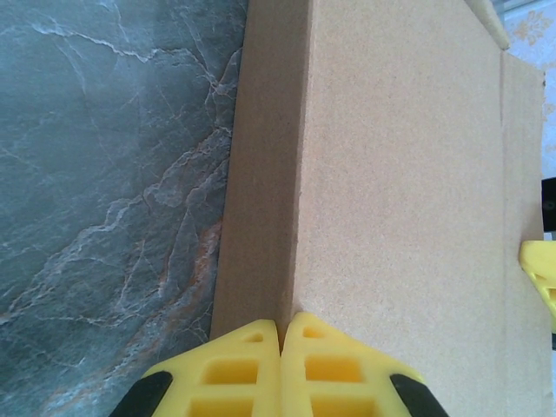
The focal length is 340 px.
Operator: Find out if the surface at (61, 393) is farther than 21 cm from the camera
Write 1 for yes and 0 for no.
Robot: 0
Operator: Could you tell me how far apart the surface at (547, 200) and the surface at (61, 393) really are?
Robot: ~32.8 cm.
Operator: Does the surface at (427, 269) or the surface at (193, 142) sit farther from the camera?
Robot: The surface at (427, 269).
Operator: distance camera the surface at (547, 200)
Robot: ~26.5 cm.
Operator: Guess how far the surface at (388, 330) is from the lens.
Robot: ~13.9 cm.
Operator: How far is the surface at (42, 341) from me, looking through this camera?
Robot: ~8.8 cm.
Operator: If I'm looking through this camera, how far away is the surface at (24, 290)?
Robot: ~8.6 cm.
